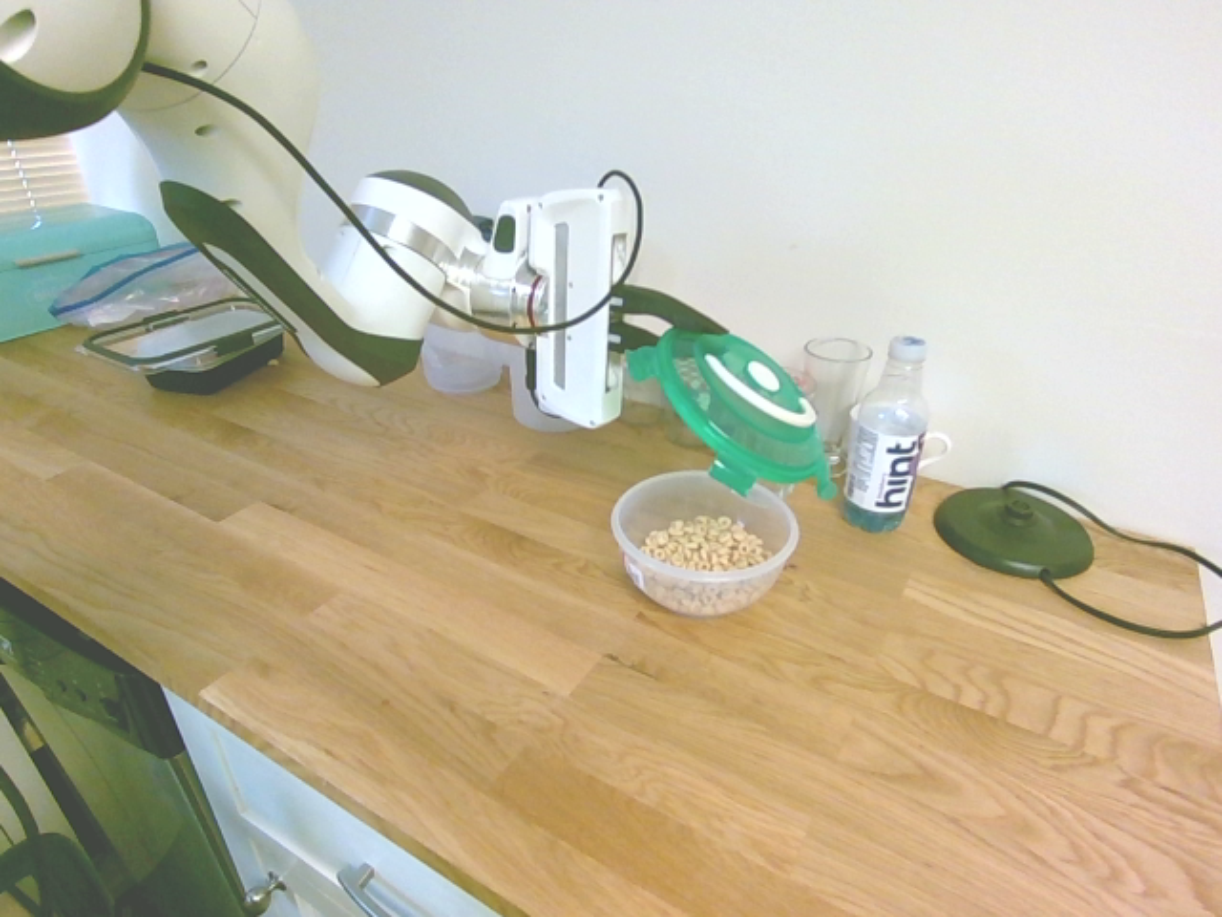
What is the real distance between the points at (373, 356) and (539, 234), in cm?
16.7
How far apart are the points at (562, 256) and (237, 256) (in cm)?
25.2
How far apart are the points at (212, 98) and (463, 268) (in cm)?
28.1
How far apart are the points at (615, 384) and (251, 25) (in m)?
0.377
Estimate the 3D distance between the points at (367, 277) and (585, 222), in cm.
17.6
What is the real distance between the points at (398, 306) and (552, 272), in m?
0.130
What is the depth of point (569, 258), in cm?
61.1
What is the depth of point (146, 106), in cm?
36.9
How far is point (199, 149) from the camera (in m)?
0.401
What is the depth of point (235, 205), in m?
0.428
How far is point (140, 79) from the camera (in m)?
0.353
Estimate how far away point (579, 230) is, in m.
0.597
